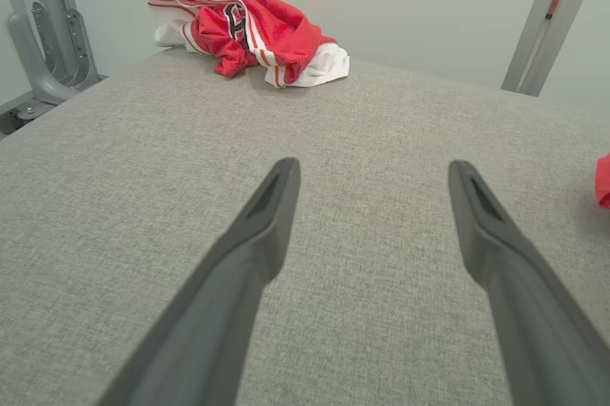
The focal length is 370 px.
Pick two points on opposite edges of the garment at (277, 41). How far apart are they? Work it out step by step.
Real size ≈ 23.8 cm
Edges: (154, 15), (348, 57)
Size in pixels = √((348 − 154)² + (57 − 15)²) = 198 px
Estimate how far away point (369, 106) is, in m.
0.362
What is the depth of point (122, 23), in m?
0.829
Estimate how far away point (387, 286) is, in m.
0.207
